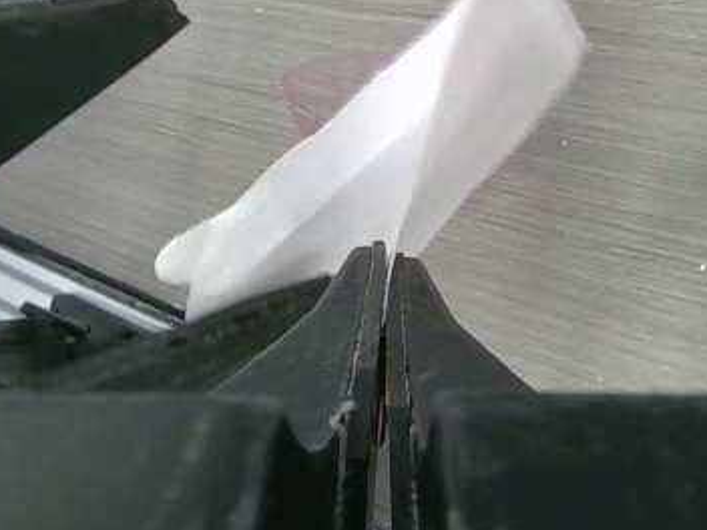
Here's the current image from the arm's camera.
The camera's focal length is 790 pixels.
Input: Guess how far the spot at pixel 479,370 is from the lens. (in mm) Answer in a sentence.
Output: From the viewpoint of this photo, the spot at pixel 479,370 is 89 millimetres away.
Input: Roughly how far is the spot at pixel 318,245 from the spot at pixel 225,101 in the actual scene (mm)? Reply in plain English.
Output: Straight-line distance, the spot at pixel 318,245 to the spot at pixel 225,101: 411 millimetres.
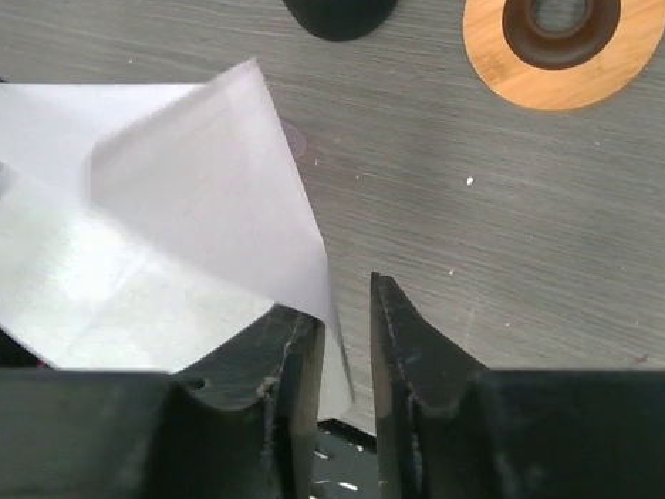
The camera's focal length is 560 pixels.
Input: Guess how far the spot at pixel 633,121 is from the lens. (in mm) Answer in a sentence.
Output: From the viewpoint of this photo, the spot at pixel 633,121 is 324 millimetres away.
Input: Roughly how far is the spot at pixel 461,73 from the spot at pixel 452,434 in the actual scene (mm)? Reply in plain English.
Output: Straight-line distance, the spot at pixel 461,73 to the spot at pixel 452,434: 357 millimetres.
